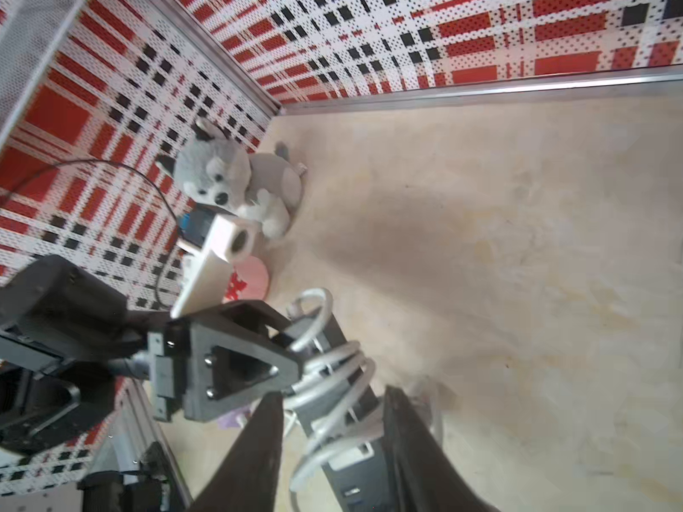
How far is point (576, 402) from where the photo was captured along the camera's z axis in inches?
10.38

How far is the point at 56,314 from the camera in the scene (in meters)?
0.20

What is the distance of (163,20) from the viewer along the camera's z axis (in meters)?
0.58

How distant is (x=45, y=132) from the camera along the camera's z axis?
19.57 inches

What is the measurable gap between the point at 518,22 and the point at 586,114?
0.453ft

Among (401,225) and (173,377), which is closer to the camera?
(173,377)

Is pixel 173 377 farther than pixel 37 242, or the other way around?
pixel 37 242

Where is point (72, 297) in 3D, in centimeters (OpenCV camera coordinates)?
(-19.6, 2.8, 20.0)

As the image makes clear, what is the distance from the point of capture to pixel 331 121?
1.969 feet

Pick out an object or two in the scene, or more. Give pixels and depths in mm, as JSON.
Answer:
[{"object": "strip", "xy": [354, 474], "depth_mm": 198}]

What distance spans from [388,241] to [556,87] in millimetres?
280

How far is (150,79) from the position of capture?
58.7 centimetres

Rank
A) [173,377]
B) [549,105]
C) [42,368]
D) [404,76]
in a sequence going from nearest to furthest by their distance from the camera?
1. [173,377]
2. [42,368]
3. [549,105]
4. [404,76]

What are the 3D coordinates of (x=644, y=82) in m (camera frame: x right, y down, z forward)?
(0.331, -0.177, 0.325)

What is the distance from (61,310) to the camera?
0.646 feet

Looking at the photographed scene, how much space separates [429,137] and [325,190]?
0.643ft

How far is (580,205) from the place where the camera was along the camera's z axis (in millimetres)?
310

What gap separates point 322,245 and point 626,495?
0.41m
